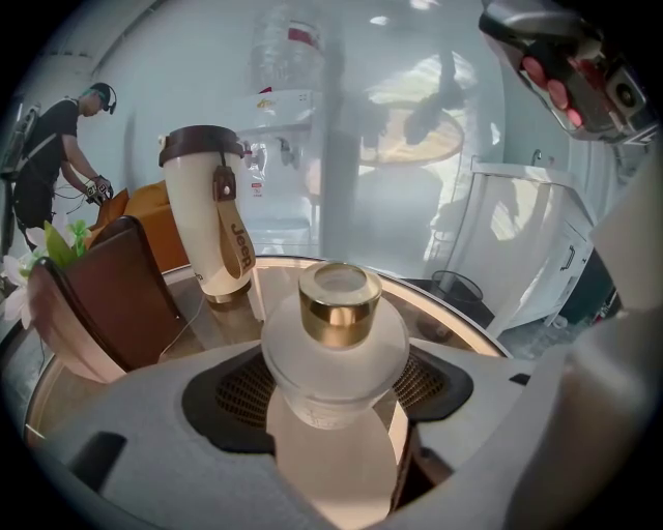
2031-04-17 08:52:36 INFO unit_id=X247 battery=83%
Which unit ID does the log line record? The log line records the unit ID X247.
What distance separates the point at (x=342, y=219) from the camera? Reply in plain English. From the viewpoint of this photo, the point at (x=342, y=219) is 75.5 cm away.
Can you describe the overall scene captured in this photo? A gripper is positioned around a frosted bottle with a gold collar on a round, reflective table, with a cream tumbler and a brown object nearby. In the background are a water dispenser, a white cabinet and a glossy pale wall. A person in dark clothes and a cap is bending forward on the left.
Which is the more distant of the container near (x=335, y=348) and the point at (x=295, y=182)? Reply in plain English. Between the point at (x=295, y=182) and the container near (x=335, y=348), the one that lies farther from the camera is the point at (x=295, y=182).
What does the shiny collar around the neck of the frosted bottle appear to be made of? Gold-coloured metal or metallic plastic
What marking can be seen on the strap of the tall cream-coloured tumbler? The strap has the word "Jeep" printed on it in dark letters.
